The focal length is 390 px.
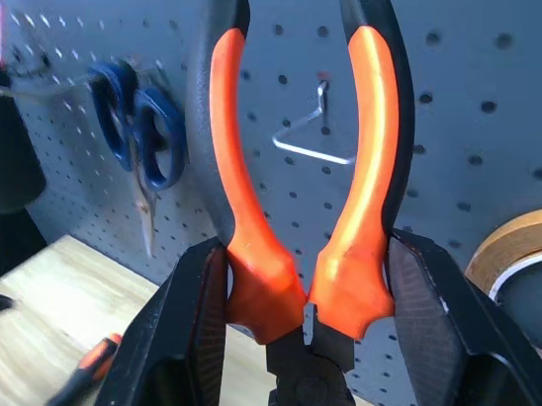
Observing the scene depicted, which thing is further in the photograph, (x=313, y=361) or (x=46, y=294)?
(x=46, y=294)

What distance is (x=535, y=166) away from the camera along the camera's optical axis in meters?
0.161

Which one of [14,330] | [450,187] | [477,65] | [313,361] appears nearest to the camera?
[313,361]

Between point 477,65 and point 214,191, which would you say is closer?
point 214,191

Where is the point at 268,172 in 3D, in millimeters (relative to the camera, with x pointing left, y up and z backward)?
(1, 20, -253)

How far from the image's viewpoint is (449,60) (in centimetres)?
15.9

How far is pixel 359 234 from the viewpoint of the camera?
0.090 metres

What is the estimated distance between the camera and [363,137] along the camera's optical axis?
0.094m

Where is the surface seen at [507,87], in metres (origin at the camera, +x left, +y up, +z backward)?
(-0.093, 0.045, -0.152)

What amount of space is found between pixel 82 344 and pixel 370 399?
0.316m

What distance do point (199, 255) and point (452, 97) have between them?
0.135 meters

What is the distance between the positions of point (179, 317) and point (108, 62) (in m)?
0.258

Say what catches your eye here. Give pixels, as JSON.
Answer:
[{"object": "wire hook", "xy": [303, 150]}]

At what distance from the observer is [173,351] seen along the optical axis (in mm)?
62

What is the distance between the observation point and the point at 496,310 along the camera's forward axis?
0.223 feet

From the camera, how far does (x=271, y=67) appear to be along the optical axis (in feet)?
0.684

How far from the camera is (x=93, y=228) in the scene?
51.3cm
